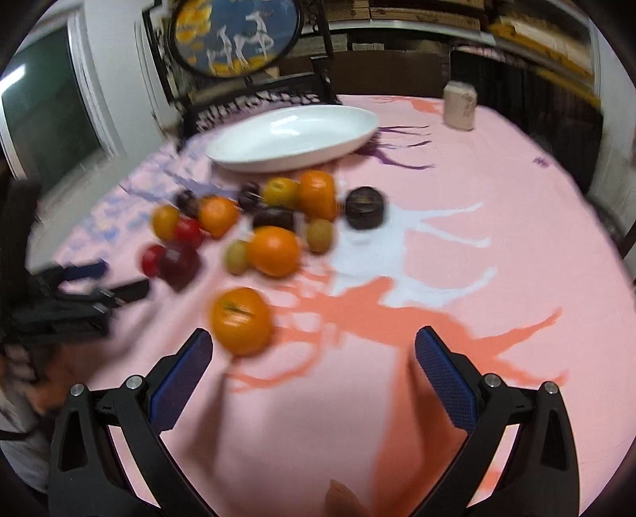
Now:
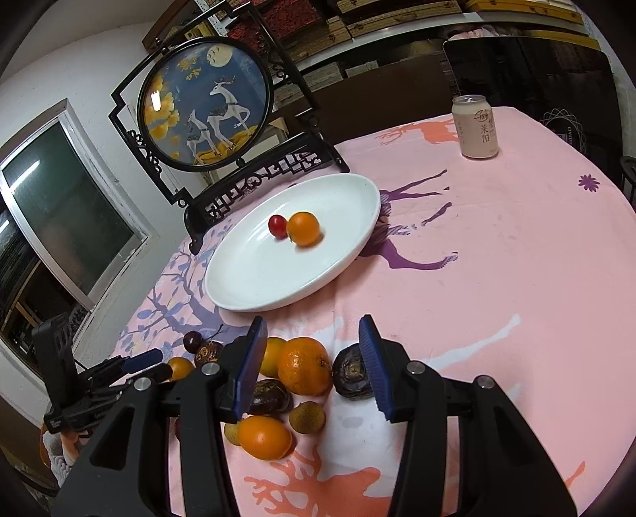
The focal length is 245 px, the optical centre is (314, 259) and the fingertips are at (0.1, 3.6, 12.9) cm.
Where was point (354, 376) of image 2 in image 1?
[367, 203]
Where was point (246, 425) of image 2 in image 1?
[256, 234]
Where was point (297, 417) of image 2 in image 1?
[308, 235]
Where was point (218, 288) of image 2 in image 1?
[219, 154]
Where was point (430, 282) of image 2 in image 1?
[414, 174]
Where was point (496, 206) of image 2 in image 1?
[466, 152]
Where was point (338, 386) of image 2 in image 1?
[351, 210]
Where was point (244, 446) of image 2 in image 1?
[251, 259]
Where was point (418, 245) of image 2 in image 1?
[404, 156]
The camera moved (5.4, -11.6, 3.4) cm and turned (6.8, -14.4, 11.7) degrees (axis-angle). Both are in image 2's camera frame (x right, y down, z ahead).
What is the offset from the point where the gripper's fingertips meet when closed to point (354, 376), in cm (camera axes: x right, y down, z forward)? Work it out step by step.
In image 1: (367, 203)
Lens distortion: too large to triangulate
Depth ≈ 15.0 cm
Right of the camera ≈ 2.7 cm
Down from the camera ≈ 7.8 cm
Offset = (right, down, depth) - fingertips = (2.7, 7.8, 15.0) - (0.1, 3.6, 12.9) = (2.6, 4.2, 2.1) cm
Would the fingertips close on that exact spot? no
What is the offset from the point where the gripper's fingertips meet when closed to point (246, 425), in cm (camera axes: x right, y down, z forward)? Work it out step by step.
In image 1: (256, 234)
Lens distortion: too large to triangulate
Depth ≈ 14.2 cm
Right of the camera ≈ -4.9 cm
Down from the camera ≈ 11.9 cm
Offset = (right, down, depth) - fingertips = (-4.9, 11.9, 14.2) - (0.1, 3.6, 12.9) = (-5.0, 8.3, 1.3) cm
Would the fingertips close on that exact spot? no
